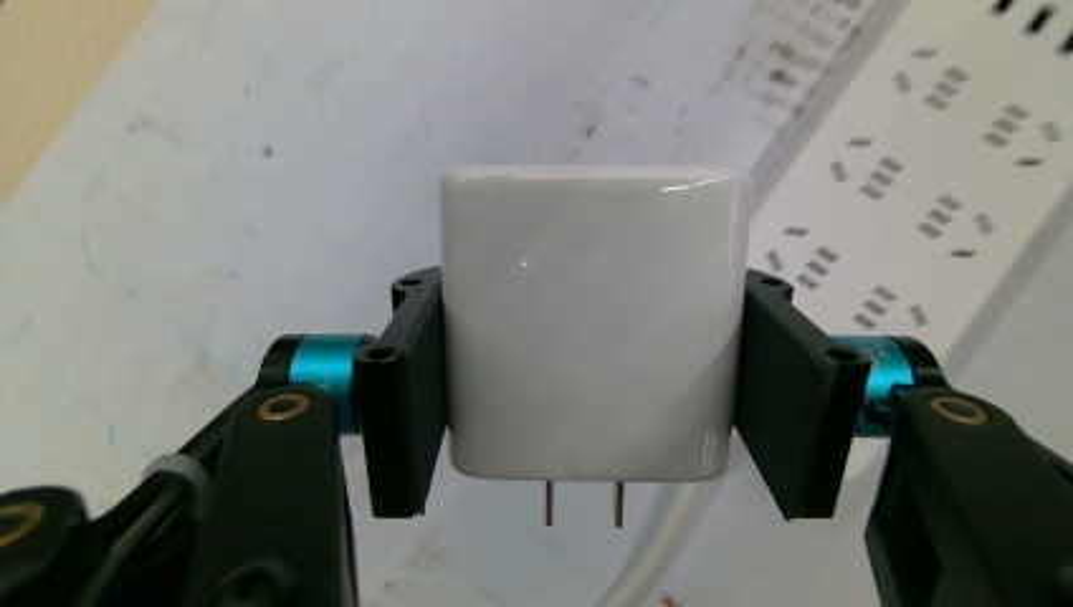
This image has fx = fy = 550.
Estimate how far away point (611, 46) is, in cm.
24.7
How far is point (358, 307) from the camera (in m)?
0.246
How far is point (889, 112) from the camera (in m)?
0.207
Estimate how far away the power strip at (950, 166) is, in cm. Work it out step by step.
Actual size ≈ 8.6 cm
Endpoints: (846, 92), (1039, 230)
Size in the image = sqrt((1039 - 846)^2 + (230 - 92)^2) = 237 px
Depth = focal length * actual size / size in the image = 550 * 8.6 / 237 = 20.0 cm
